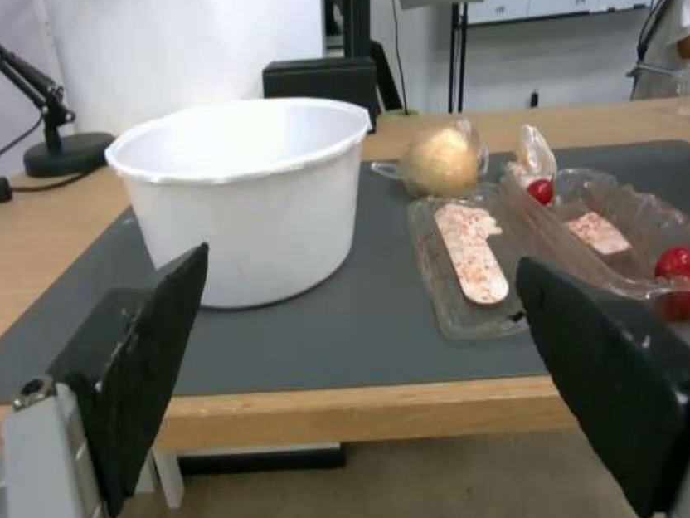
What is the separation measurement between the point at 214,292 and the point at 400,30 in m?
2.923

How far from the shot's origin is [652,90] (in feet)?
6.521

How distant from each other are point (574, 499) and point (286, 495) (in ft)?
2.506

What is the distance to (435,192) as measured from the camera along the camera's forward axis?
0.452 meters

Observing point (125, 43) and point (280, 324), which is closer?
point (280, 324)

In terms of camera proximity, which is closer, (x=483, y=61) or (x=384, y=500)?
(x=384, y=500)

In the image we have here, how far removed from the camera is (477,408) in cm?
24.1

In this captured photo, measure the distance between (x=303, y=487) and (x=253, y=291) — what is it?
37.25 inches

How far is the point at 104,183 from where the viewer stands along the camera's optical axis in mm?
588

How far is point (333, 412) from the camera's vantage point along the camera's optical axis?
0.240 meters

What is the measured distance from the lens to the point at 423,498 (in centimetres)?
107.6

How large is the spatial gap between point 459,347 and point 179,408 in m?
0.182

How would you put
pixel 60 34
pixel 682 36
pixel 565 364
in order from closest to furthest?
pixel 565 364 → pixel 60 34 → pixel 682 36

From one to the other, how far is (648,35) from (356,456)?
215.5 cm

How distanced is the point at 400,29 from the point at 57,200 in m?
2.746

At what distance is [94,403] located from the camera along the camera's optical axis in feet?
0.230

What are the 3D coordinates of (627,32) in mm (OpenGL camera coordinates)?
(2066, 1241, -3037)

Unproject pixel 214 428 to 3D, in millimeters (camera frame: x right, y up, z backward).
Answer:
(-80, -78, -242)

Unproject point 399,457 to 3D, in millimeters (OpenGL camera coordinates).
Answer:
(158, -436, -1176)

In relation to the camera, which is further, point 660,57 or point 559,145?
point 660,57

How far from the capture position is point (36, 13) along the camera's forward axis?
0.740 meters

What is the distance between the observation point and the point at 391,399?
24.1 cm

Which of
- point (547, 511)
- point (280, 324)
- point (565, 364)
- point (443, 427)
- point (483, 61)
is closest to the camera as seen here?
point (565, 364)
